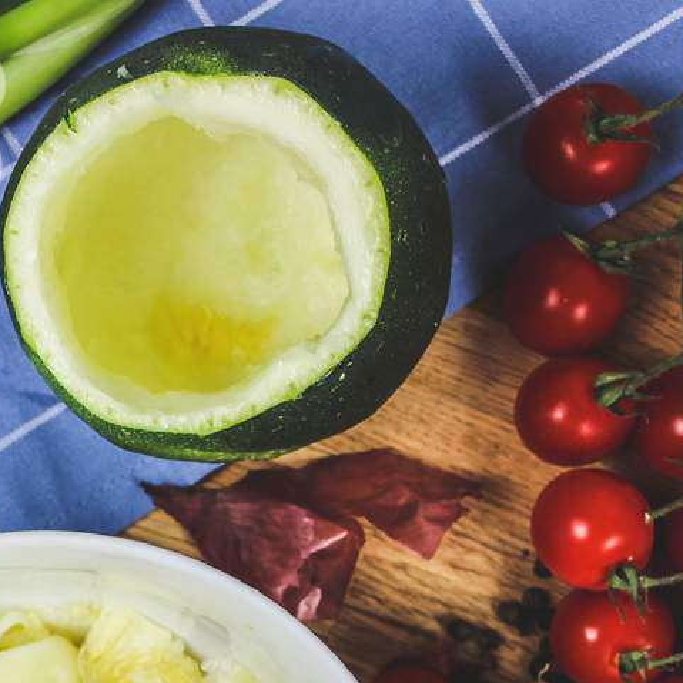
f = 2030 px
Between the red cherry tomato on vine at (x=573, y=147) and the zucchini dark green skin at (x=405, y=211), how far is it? 7.2 cm
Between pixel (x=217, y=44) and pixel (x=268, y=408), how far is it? 8.3 cm
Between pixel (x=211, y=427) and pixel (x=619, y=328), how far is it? 13.5 cm
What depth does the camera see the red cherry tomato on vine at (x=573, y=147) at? 50.8 cm
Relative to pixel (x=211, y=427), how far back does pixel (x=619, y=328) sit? 7.9 cm
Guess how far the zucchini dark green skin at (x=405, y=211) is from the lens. 45.8 cm
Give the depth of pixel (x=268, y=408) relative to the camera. 45.7 cm
